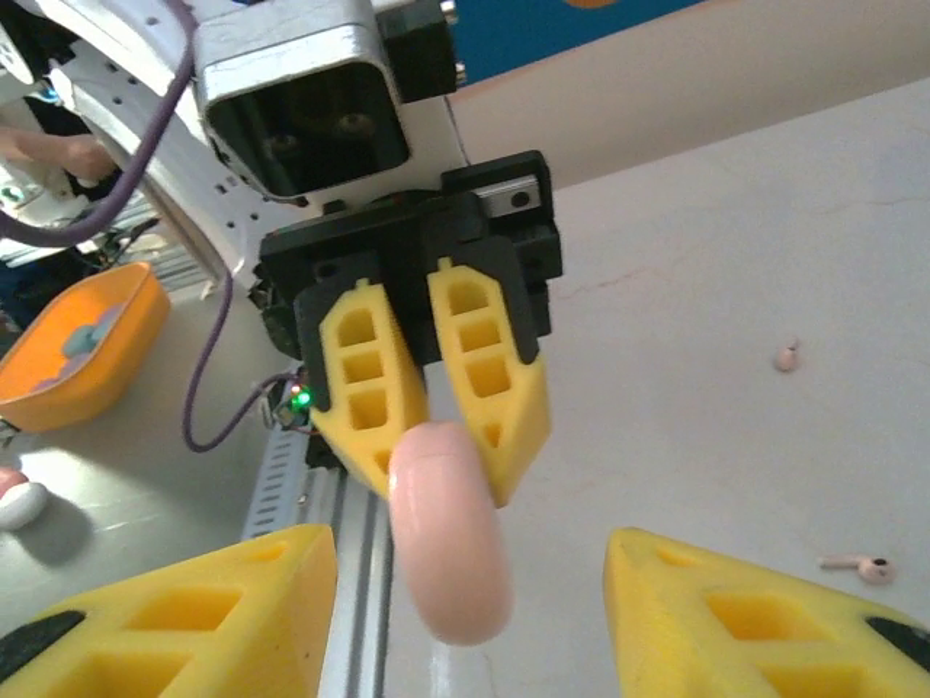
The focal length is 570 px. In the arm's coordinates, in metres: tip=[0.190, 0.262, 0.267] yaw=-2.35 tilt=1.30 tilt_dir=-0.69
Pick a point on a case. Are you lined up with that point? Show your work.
Case: pixel (452, 538)
Where the gripper would land if lowered vertically: below the image
Error right in the image ≈ -0.008 m
Error up in the image ≈ 0.012 m
Image right, in the arm's axes = (cos(yaw), sin(yaw)) = (cos(-2.35), sin(-2.35)) = (-0.703, -0.711)
Image up, in the arm's axes = (-sin(yaw), cos(yaw)) = (0.711, -0.703)
Move = error right × image right + error up × image up = -0.008 × (-0.703, -0.711) + 0.012 × (0.711, -0.703) = (0.014, -0.003) m
New position = tip + move = (0.190, 0.262) + (0.014, -0.003) = (0.204, 0.259) m
Length of the move = √(0.014² + (-0.003)²) = 0.014 m
Lined up (within 0.02 m)? 0.014 < 0.02, so yes
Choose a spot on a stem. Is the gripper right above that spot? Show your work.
Stem: pixel (865, 566)
Where the gripper would land if lowered vertically: below the image
Error right in the image ≈ 0.139 m
Error up in the image ≈ 0.094 m
Image right, in the arm's axes = (cos(yaw), sin(yaw)) = (cos(-2.35), sin(-2.35)) = (-0.703, -0.711)
Image up, in the arm's axes = (-sin(yaw), cos(yaw)) = (0.711, -0.703)
Move = error right × image right + error up × image up = 0.139 × (-0.703, -0.711) + 0.094 × (0.711, -0.703) = (-0.031, -0.165) m
New position = tip + move = (0.190, 0.262) + (-0.031, -0.165) = (0.159, 0.097) m
Length of the move = √((-0.031)² + (-0.165)²) = 0.168 m
Lined up (within 0.02 m)? 0.168 ≥ 0.02, so no
